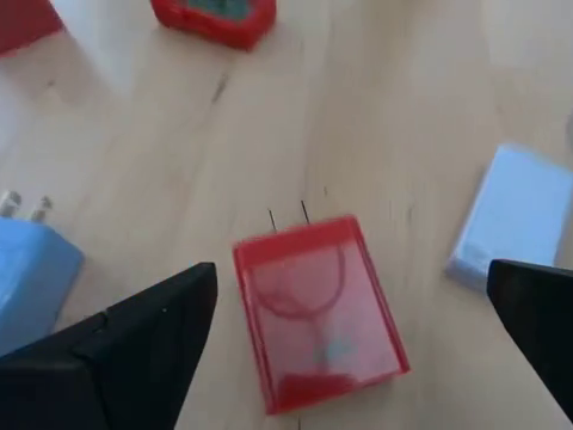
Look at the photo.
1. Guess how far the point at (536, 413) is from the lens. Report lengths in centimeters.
12.6cm
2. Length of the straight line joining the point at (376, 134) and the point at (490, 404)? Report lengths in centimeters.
12.3cm
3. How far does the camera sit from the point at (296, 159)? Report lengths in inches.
7.1in
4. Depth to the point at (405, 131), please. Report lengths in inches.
7.3in
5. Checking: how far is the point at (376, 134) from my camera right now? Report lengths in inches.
7.3in
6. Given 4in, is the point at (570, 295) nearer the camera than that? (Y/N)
Y
